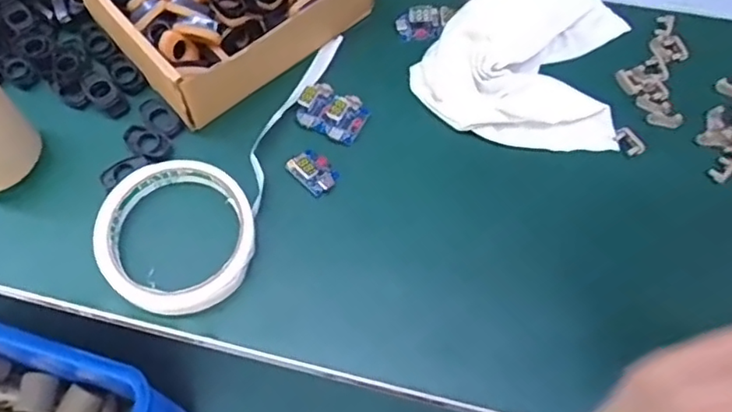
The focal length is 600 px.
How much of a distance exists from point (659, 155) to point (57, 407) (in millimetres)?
875

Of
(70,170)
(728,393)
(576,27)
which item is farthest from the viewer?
(576,27)

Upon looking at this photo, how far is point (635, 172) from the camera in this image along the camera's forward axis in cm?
40.0

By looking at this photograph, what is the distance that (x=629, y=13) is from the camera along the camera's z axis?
448 millimetres

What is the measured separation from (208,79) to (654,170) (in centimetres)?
28.1

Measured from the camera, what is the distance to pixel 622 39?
0.437m

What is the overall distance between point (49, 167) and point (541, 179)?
324mm

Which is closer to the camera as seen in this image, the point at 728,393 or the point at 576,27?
the point at 728,393

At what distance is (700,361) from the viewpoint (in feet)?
0.692

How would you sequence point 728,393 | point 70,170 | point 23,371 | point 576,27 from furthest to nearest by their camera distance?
point 23,371, point 576,27, point 70,170, point 728,393

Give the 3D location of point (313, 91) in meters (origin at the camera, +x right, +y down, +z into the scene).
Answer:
(-0.036, -0.076, 0.392)

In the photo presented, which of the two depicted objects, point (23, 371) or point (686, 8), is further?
point (23, 371)

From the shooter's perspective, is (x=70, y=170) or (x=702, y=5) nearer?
(x=70, y=170)

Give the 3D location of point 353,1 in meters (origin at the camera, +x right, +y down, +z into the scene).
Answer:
(-0.010, -0.140, 0.407)

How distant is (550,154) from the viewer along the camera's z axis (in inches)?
15.69

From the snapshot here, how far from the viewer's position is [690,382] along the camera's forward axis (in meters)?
0.205

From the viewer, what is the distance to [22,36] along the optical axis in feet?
1.309

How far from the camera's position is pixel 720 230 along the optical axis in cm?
38.8

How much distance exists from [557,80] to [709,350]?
23.3 centimetres

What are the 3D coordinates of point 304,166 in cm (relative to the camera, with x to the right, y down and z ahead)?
(-3.9, -2.5, 37.3)

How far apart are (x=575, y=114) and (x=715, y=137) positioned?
8.5 cm

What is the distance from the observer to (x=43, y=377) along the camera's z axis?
86.7cm

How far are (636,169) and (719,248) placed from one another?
6.3 cm
